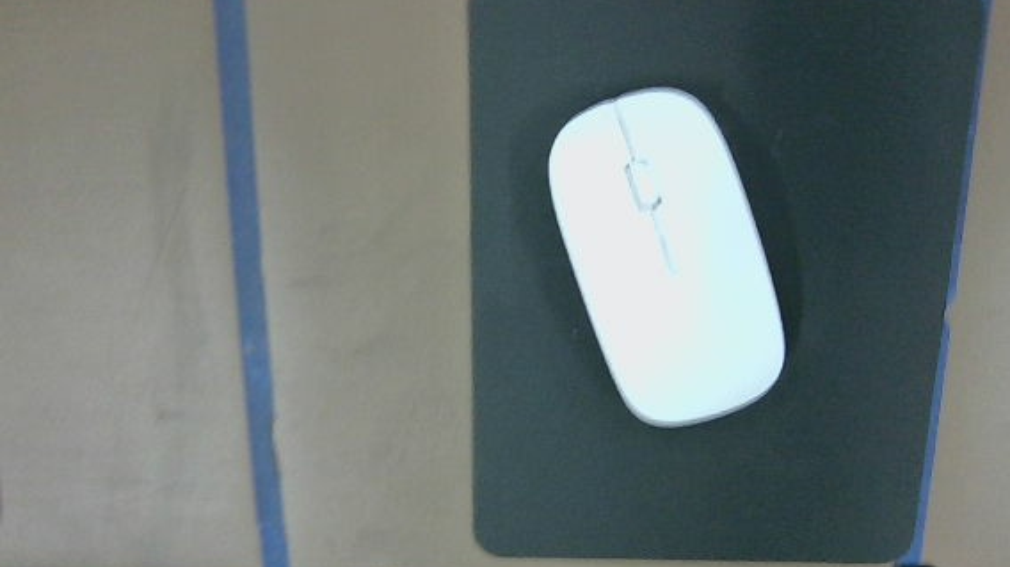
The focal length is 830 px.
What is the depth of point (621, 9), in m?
0.262
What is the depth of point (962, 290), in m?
0.286
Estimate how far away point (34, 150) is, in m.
0.270
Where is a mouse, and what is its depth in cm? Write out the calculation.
Position in the image: (658, 228)
Edge pixels: (615, 99), (720, 414)
Span in the image = √((720 − 615)² + (414 − 99)²) = 332 px
Real span ≈ 11.0 cm
Distance from the camera = focal length × real span / span in the image = 830 × 11.0 / 332 = 27.5 cm
